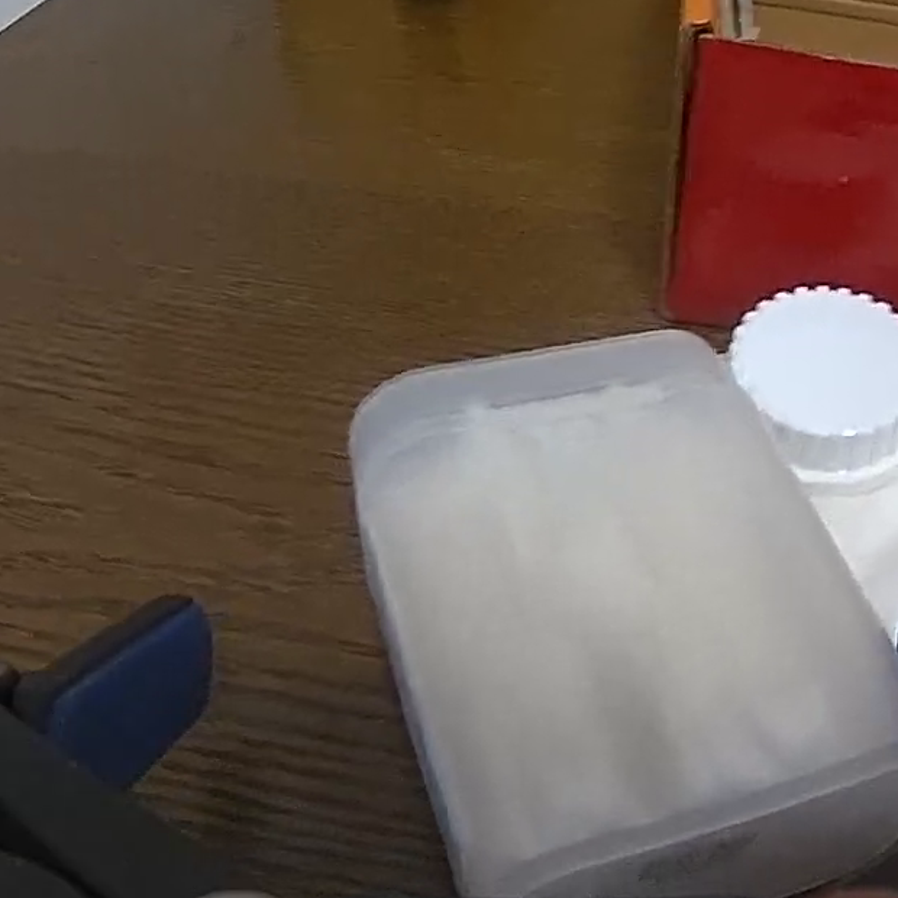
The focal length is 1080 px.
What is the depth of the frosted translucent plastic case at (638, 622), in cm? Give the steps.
True size ≈ 6.1 cm
Endpoints: (399, 688), (846, 565)
Size in pixels = sqrt((846 - 399)^2 + (688 - 565)^2) = 464 px
Distance from the camera = focal length * true size / size in pixels = 1080 * 6.1 / 464 = 14.2 cm
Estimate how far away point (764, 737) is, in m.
0.12
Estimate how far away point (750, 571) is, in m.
0.14
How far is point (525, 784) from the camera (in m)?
0.12
